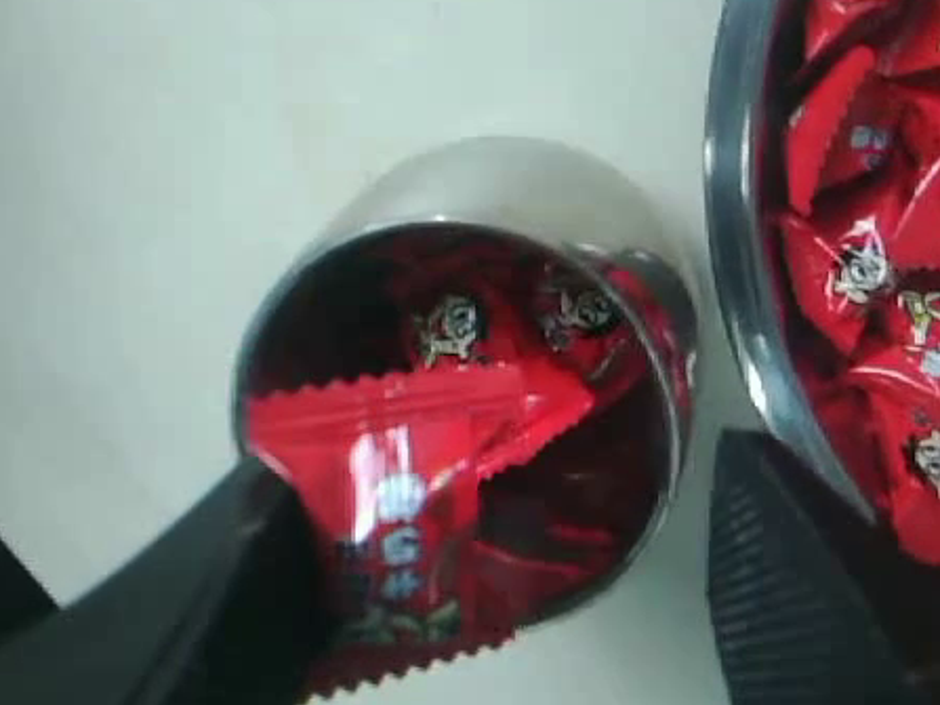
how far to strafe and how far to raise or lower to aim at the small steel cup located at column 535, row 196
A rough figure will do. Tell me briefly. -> Move the gripper 0.00 m to the right and 0.02 m up.
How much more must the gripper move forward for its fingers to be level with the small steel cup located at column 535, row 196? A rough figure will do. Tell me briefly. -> About 0.06 m.
